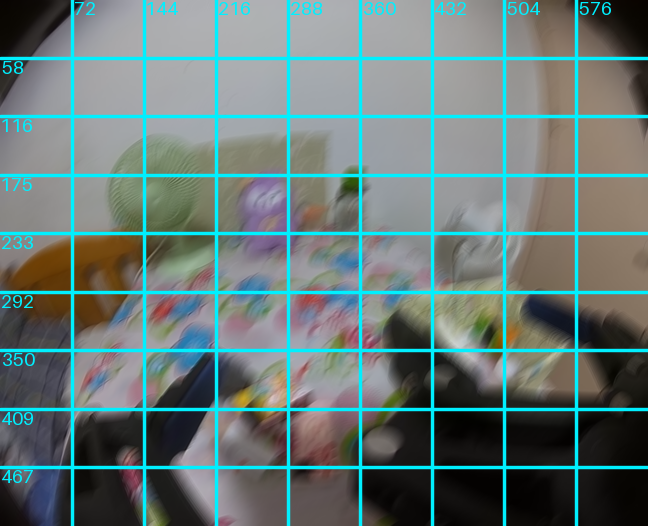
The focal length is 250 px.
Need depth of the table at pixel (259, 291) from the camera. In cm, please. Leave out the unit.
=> 47.2
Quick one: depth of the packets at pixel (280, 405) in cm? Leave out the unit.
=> 24.2
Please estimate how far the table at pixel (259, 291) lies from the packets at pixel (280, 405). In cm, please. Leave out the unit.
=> 26.9
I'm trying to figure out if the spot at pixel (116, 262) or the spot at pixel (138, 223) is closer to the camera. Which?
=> spot at pixel (138, 223)
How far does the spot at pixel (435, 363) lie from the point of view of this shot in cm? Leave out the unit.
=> 7.3
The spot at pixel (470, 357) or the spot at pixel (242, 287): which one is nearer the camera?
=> spot at pixel (470, 357)
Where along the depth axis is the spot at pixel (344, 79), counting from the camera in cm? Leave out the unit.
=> 53.4
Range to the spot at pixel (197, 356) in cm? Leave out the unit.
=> 32.7
